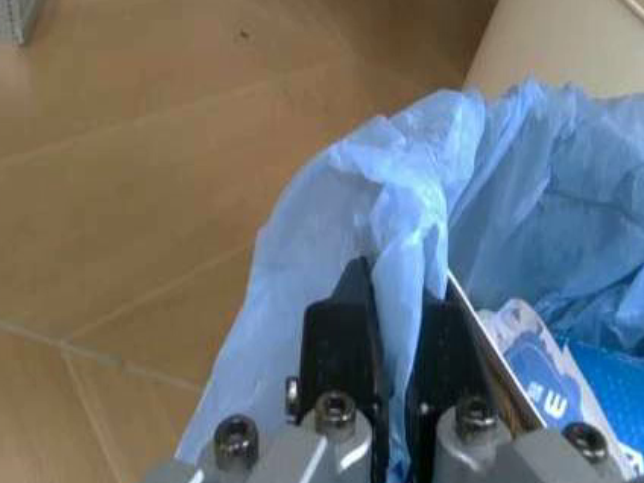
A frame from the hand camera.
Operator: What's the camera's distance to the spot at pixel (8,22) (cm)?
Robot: Its depth is about 47.6 centimetres.
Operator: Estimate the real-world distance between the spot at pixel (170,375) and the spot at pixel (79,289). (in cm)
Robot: I get 9.0 centimetres.
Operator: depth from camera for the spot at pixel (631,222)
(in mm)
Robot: That's 192 millimetres.
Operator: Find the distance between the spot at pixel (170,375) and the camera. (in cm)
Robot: 38.3 centimetres from the camera.
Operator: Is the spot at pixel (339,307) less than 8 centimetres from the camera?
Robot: no
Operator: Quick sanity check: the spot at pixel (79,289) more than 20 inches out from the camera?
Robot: no
